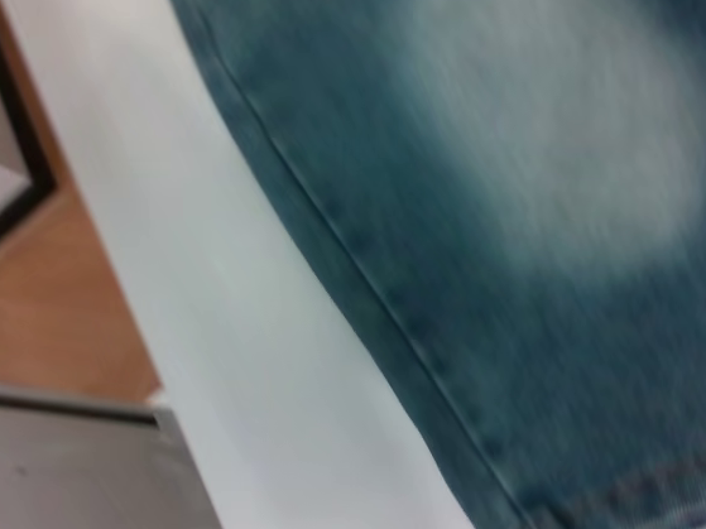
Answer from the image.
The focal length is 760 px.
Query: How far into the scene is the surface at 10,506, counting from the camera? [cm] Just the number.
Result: 50.1
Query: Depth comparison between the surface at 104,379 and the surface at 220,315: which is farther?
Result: surface at 104,379
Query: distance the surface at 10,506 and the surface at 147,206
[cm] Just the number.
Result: 26.1
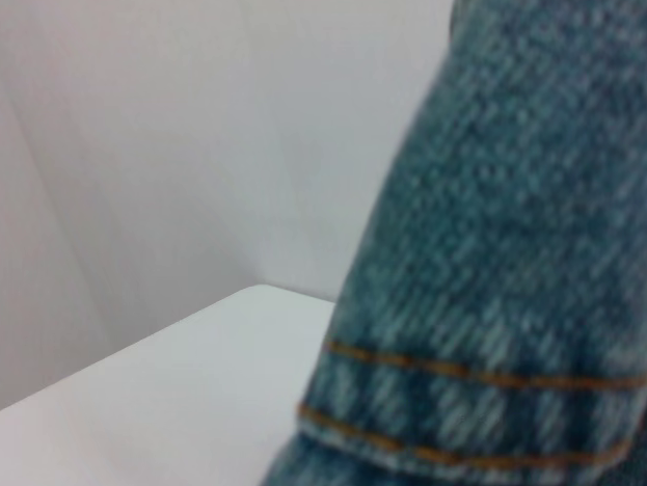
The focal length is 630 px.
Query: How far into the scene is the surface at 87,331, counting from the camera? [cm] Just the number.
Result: 116.0
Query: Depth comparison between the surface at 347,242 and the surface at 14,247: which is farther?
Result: surface at 14,247
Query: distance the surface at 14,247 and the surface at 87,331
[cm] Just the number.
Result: 20.3
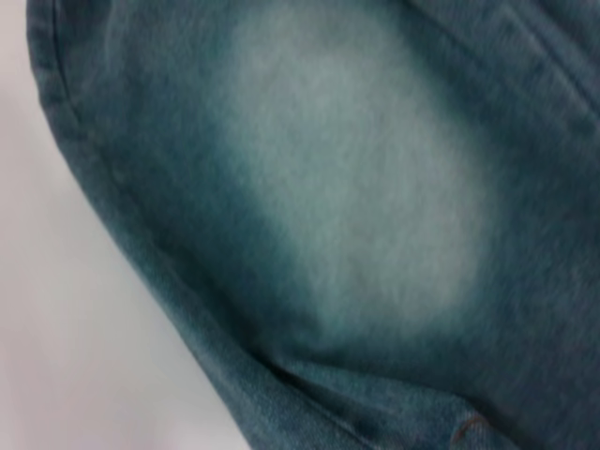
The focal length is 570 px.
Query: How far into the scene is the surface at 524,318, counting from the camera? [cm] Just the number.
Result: 21.3
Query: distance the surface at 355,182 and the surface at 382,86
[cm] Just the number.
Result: 4.5
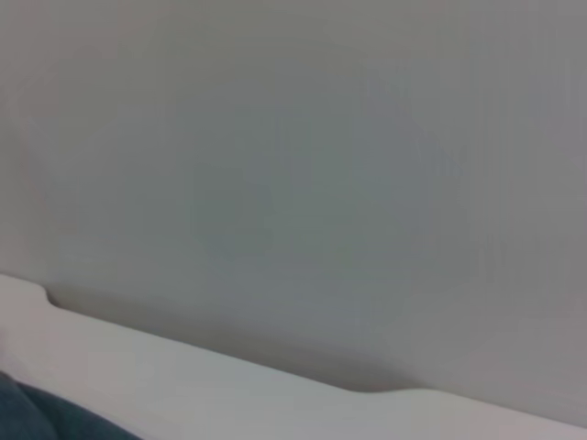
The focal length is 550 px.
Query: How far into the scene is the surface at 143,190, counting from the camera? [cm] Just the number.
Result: 42.4
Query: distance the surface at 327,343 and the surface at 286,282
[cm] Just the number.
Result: 5.5
